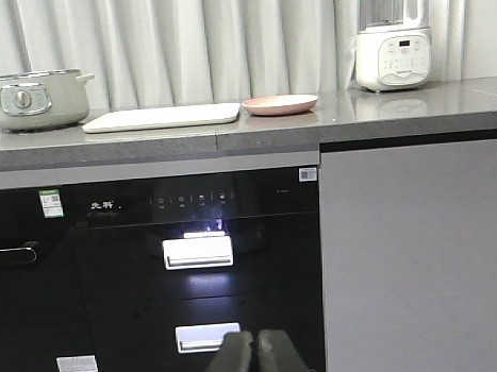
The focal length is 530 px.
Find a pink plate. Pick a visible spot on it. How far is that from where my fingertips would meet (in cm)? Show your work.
Where the fingertips would meet: at (257, 371), depth ≈ 12.0 cm
Pink plate: at (260, 108), depth ≈ 130.0 cm
Forward = object depth − fingertip depth = 130.0 − 12.0 = 118.0 cm
Right of the fingertips ≈ 0.8 cm
Down from the fingertips ≈ -35.5 cm
Total distance = √(forward² + right² + down²) = √(118.0² + 0.8² + (-35.5)²) = 123.2 cm
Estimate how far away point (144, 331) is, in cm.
135.5
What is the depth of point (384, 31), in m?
1.492
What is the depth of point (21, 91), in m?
1.302
